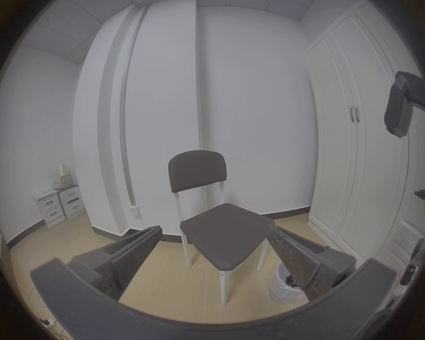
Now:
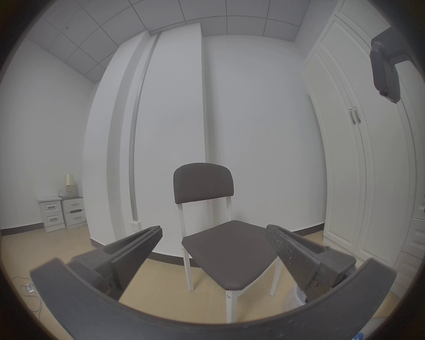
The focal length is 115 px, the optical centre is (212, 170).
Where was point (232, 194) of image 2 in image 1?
[225, 179]
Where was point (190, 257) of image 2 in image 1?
[187, 239]
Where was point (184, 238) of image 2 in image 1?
[181, 222]
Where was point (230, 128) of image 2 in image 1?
[225, 110]
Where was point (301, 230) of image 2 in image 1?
[288, 211]
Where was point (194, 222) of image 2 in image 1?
[189, 204]
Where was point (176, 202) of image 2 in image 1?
[173, 191]
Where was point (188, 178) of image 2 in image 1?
[183, 168]
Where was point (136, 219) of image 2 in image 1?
[134, 204]
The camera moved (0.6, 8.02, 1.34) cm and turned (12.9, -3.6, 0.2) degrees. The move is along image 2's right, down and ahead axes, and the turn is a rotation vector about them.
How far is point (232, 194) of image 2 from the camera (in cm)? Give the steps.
Same point in image 1: (225, 179)
Lens distortion: small
With the camera's turn undone = (225, 179) rotated by (-12.9, 3.6, -0.2) degrees = (233, 206)
Disparity in y = 206 − 194 = 12 px
Pixels from centre = 206 − 170 = 36 px
Depth = (focal length × move down − pixels from centre × move ahead) / disparity = (115 × 8.02 − 36 × 1.34) / 12 = (922.3 − 48.24) / 12 = 874.06 / 12 = 72.8 cm
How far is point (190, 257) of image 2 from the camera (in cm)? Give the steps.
Same point in image 1: (187, 239)
Lens distortion: too large to triangulate
Estimated depth ≈ 74.1 cm
